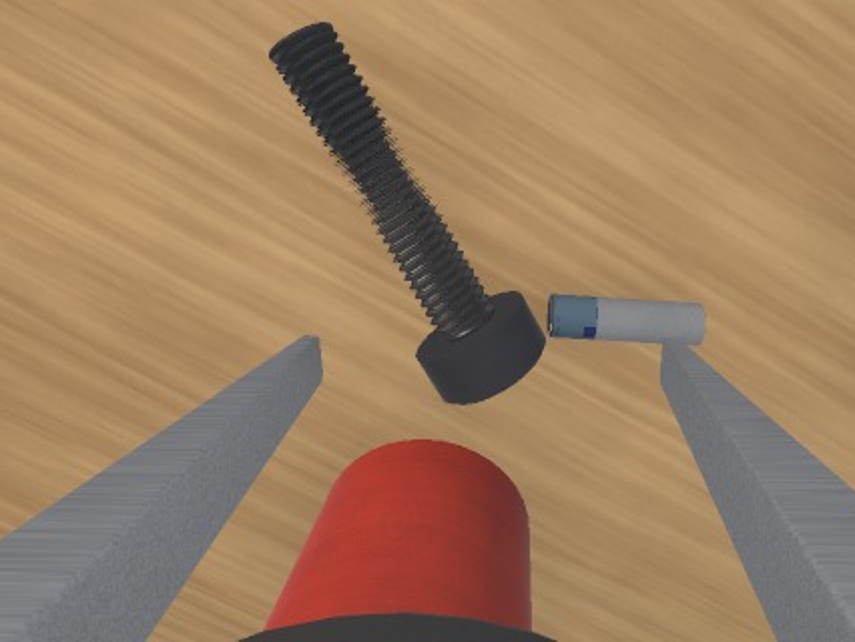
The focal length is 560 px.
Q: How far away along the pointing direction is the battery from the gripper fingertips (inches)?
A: 0.5 inches
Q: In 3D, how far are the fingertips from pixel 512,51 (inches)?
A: 3.7 inches
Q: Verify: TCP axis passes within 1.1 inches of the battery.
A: no
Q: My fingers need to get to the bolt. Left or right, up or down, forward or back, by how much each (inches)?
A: left 0.7 inches, up 1.3 inches and back 0.0 inches
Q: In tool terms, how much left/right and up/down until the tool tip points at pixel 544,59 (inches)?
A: right 0.6 inches and up 3.4 inches
